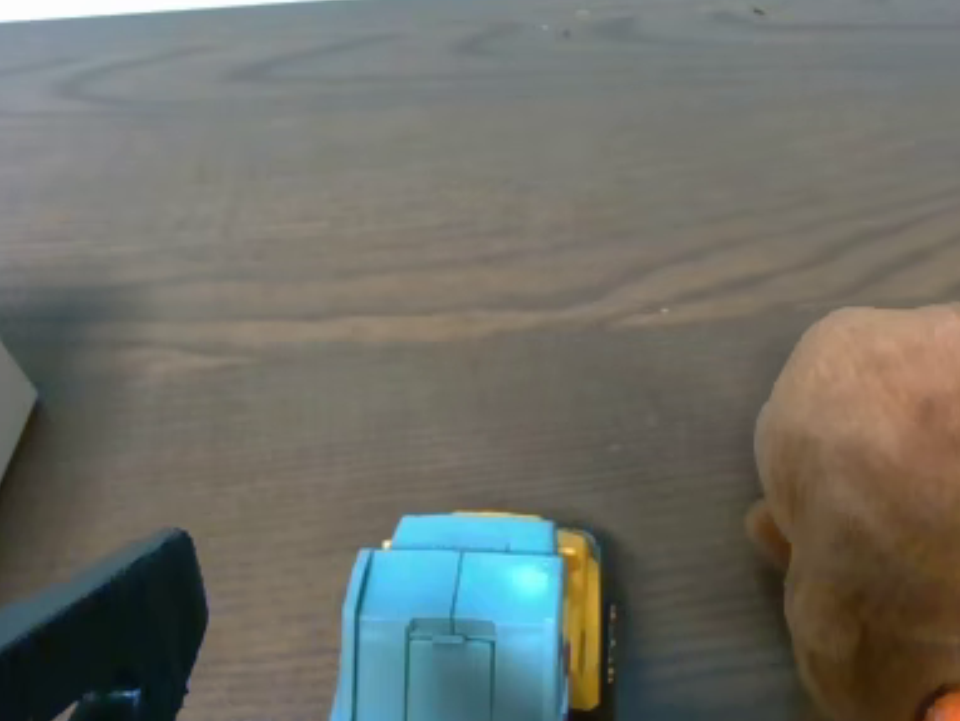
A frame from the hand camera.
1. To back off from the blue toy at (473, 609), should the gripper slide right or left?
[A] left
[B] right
[B] right
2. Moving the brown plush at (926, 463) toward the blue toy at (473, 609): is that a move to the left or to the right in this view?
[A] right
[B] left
[B] left
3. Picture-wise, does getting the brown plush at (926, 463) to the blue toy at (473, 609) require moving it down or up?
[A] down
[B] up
[A] down
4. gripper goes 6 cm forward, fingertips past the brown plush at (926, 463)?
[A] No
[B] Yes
[A] No
